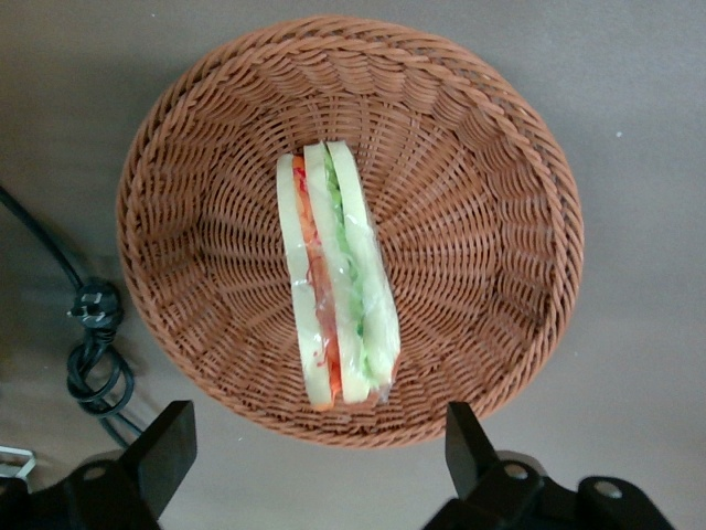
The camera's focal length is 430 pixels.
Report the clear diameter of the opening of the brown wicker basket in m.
0.27
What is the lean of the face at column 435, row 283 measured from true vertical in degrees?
87
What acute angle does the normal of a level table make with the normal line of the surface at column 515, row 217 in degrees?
64
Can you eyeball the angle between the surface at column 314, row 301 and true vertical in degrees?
47
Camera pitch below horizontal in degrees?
64
